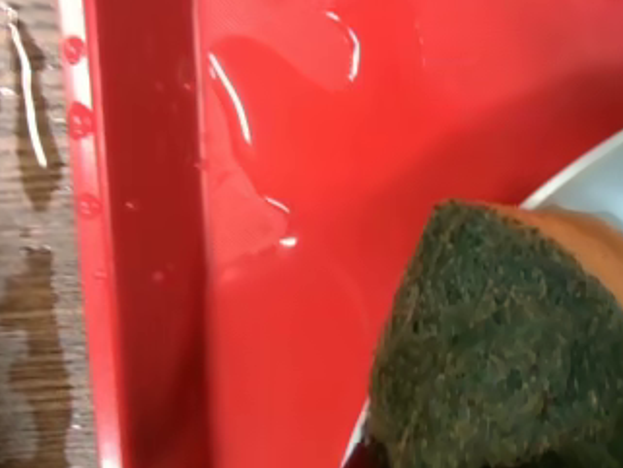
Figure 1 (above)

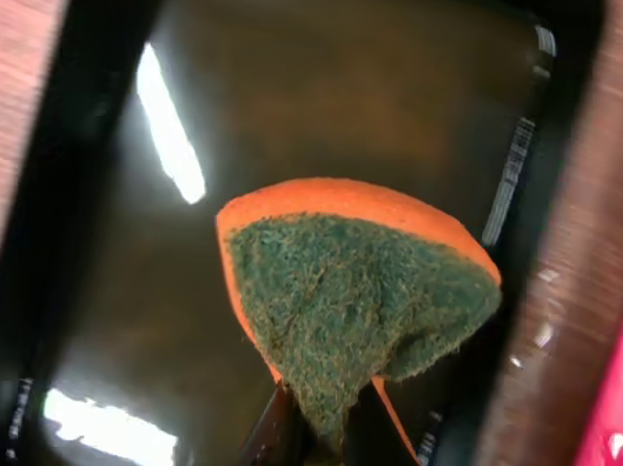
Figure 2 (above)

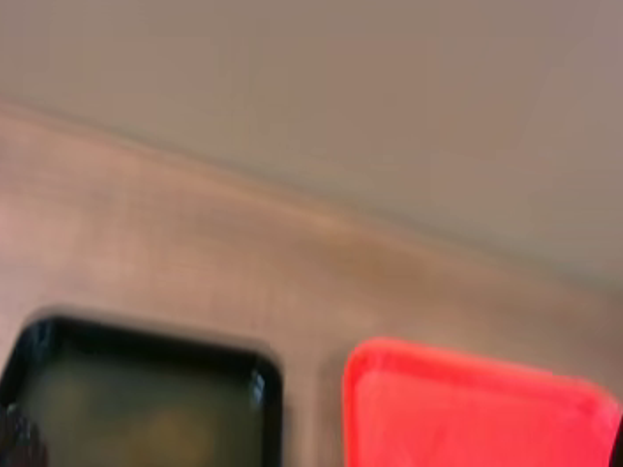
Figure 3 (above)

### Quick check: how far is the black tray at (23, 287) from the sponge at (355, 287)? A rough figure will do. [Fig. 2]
~16 cm

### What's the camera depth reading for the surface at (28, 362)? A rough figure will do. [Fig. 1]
13 cm or so.

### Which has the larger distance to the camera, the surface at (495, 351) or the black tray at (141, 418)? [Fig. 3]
the surface at (495, 351)

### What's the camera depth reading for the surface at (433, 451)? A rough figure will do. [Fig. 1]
That's 7 cm.

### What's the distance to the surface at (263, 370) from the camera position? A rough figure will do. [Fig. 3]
It's about 44 cm away.

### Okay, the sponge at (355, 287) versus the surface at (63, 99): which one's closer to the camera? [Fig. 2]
The nearer one is the sponge at (355, 287).

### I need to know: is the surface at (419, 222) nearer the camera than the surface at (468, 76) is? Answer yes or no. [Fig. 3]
no

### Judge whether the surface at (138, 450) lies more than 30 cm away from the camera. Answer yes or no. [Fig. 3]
yes

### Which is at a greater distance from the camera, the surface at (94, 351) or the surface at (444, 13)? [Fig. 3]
The more distant is the surface at (444, 13).

